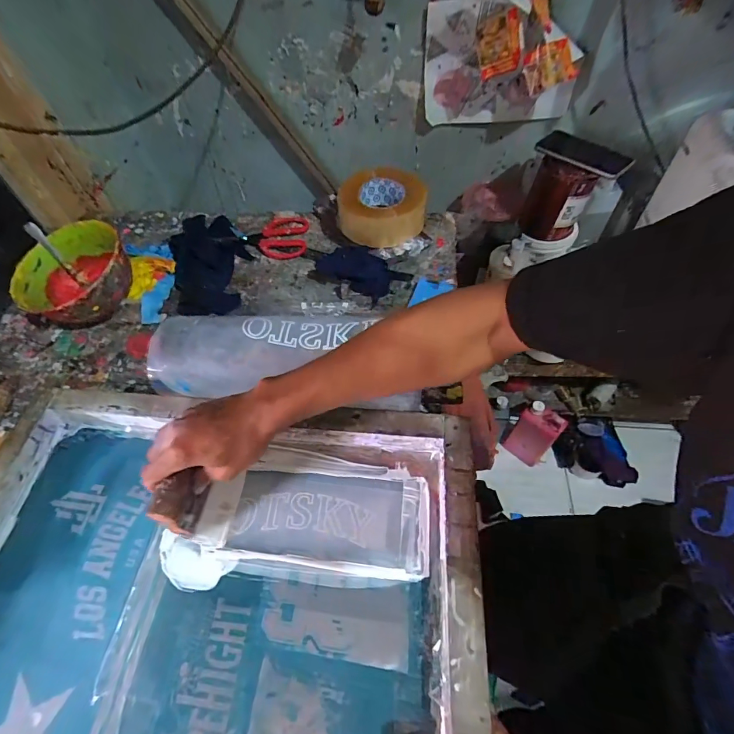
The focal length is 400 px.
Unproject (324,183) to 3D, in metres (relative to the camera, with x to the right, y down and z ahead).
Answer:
(-0.115, -0.470, 1.016)

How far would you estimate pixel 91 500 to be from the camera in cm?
45.7

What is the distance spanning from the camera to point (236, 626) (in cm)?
38.6

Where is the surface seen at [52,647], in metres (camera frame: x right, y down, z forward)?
(-0.314, 0.279, 0.379)

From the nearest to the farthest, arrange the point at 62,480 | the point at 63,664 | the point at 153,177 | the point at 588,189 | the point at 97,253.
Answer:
the point at 63,664
the point at 62,480
the point at 97,253
the point at 588,189
the point at 153,177

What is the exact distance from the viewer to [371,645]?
1.238 ft

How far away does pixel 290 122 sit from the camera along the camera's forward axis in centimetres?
88.5

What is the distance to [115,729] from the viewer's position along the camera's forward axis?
347 mm

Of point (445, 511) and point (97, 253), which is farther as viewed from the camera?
point (97, 253)

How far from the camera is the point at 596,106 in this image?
0.83 m

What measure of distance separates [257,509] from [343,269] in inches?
14.18

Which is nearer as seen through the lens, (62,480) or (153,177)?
(62,480)

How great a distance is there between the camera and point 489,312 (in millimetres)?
357

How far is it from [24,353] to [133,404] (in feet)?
0.87

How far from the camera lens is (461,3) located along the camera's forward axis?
69.9 cm

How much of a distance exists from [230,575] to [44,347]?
472 mm

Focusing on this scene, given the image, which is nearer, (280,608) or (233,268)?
(280,608)

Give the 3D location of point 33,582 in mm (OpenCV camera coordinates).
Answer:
(-362, 233, 410)

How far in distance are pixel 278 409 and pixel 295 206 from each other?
85.7 cm

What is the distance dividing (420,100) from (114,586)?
3.227 feet

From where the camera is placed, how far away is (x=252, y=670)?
0.37m

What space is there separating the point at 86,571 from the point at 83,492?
0.09 metres

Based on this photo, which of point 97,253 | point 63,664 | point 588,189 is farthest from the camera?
point 588,189
